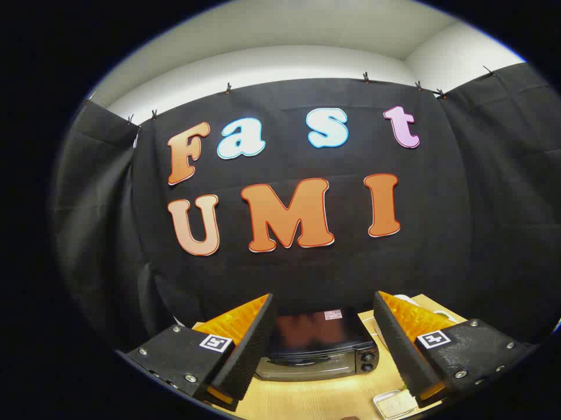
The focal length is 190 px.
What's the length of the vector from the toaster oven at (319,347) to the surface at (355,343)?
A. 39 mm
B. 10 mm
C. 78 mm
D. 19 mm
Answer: C.
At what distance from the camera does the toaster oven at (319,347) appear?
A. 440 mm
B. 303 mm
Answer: B.
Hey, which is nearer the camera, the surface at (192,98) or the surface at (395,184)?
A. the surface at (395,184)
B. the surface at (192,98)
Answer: A.
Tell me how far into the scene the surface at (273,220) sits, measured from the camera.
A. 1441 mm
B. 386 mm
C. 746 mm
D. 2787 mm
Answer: C.
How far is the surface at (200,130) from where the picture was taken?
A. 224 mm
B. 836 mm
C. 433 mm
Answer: B.
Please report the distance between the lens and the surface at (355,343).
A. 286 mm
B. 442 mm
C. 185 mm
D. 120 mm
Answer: A.
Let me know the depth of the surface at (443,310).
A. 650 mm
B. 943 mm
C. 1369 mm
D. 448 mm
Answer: D.
